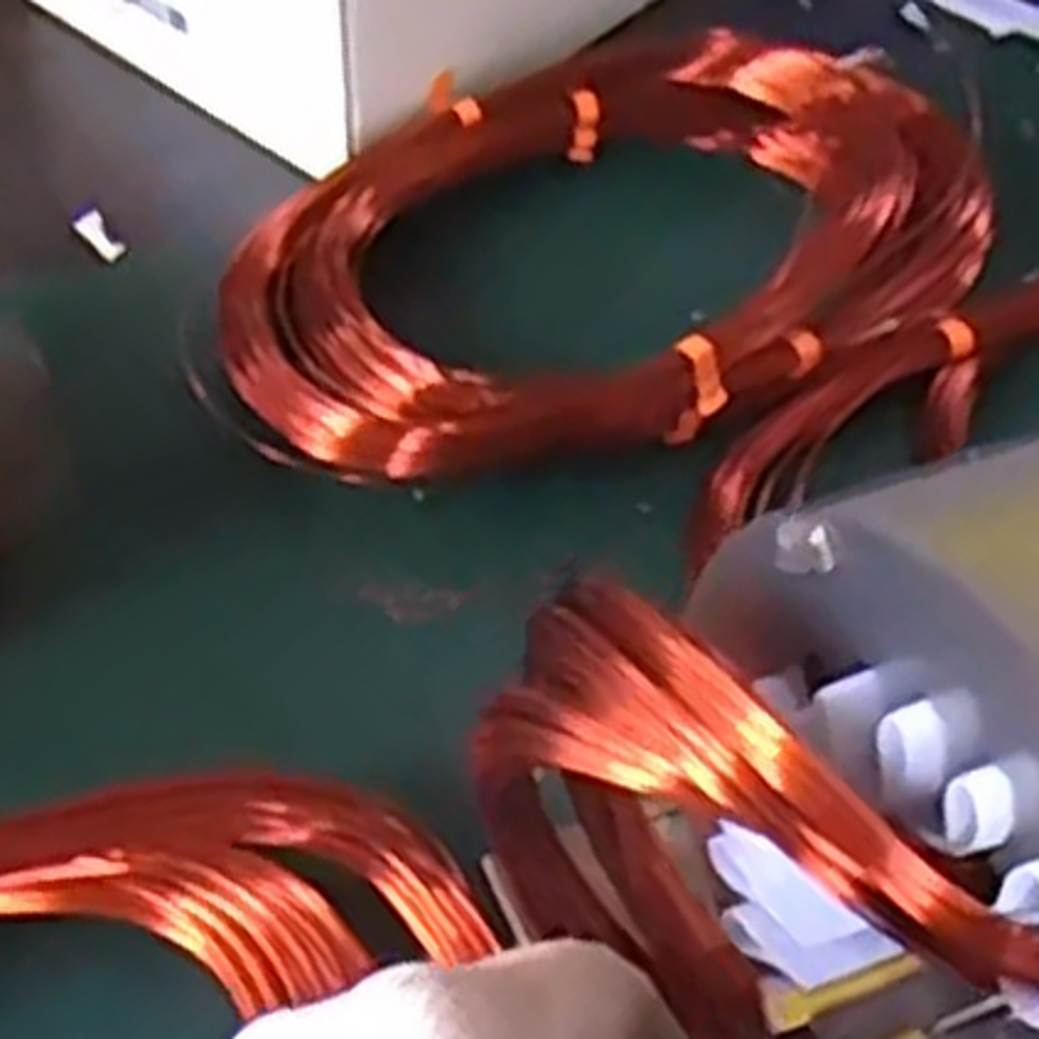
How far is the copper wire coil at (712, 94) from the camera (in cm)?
50.8
